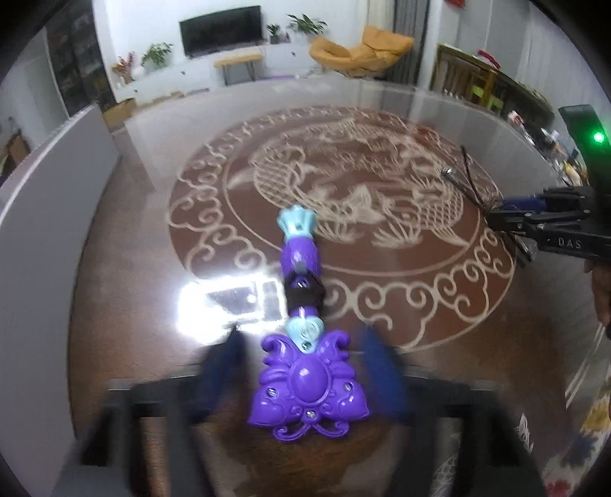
proximity winner the surface at (320, 291) vs the carved fish medallion near (356, 185) ... The surface at (320, 291)
the surface at (262, 216) compared to the surface at (233, 157), nearer ... The surface at (262, 216)
the surface at (183, 398) depth value ... 2.4 in
